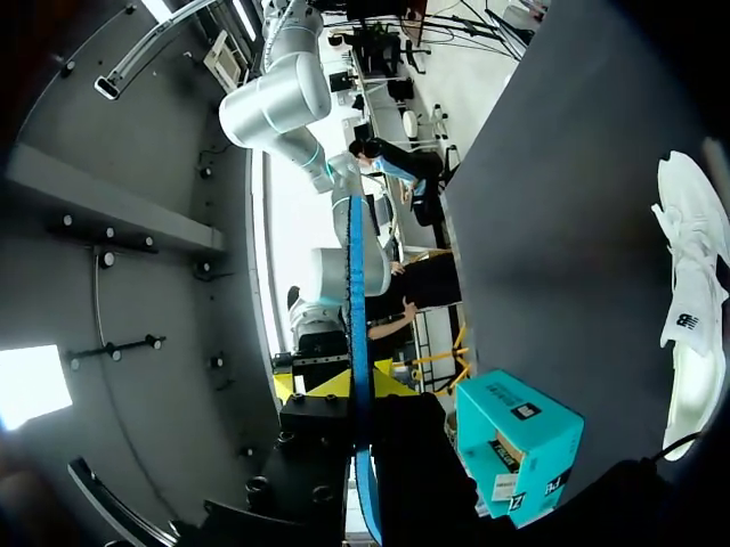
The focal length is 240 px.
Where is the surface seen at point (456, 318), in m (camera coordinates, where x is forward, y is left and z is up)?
(3.158, -1.309, -0.545)

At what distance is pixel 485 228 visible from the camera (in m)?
0.633

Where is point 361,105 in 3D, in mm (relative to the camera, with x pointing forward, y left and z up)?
(2991, 30, 2666)

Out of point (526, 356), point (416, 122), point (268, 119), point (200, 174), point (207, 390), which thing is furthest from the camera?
point (200, 174)

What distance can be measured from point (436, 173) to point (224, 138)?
11.175 feet

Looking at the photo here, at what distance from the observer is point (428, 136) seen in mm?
2734

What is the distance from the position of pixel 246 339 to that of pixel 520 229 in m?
3.278

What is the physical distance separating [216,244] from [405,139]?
3.044 meters

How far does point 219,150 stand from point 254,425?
435.3cm

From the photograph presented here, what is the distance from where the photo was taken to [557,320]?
1.190 feet

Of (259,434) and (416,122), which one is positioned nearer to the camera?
(416,122)

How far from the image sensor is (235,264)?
2981 mm

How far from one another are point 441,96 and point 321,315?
2.793 meters

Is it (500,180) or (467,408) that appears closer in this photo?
(500,180)

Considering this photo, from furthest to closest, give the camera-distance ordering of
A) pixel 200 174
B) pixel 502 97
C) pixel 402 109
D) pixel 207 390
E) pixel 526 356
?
pixel 402 109 → pixel 200 174 → pixel 207 390 → pixel 526 356 → pixel 502 97

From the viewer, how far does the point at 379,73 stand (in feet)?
9.577

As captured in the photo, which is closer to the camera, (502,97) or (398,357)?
(502,97)

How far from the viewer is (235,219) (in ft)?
9.887

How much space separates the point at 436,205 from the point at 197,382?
3.372m

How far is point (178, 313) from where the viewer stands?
2.186 m

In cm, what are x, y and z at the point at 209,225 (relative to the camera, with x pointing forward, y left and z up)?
(294.2, 224.3, 79.5)

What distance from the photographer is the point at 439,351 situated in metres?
3.154

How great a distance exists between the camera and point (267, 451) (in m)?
2.945
